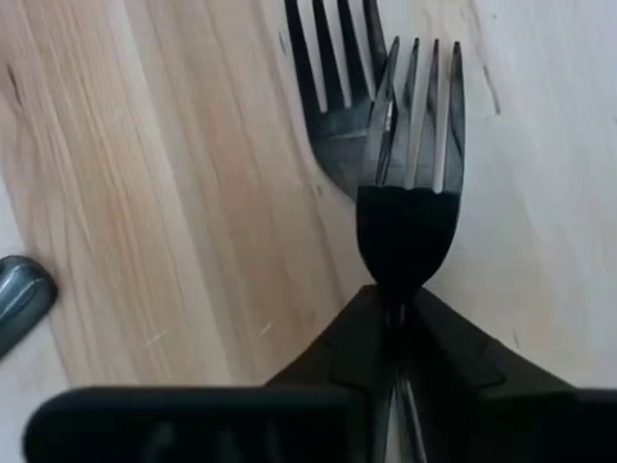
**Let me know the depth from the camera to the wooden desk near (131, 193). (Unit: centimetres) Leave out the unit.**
10.9

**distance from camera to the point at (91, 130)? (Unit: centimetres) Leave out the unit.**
10.9

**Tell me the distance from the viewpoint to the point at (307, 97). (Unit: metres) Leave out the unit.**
0.100

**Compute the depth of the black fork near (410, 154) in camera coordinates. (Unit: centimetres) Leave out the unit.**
9.3

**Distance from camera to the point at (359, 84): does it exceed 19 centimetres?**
nope

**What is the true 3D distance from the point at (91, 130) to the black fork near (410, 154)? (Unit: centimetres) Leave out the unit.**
7.9

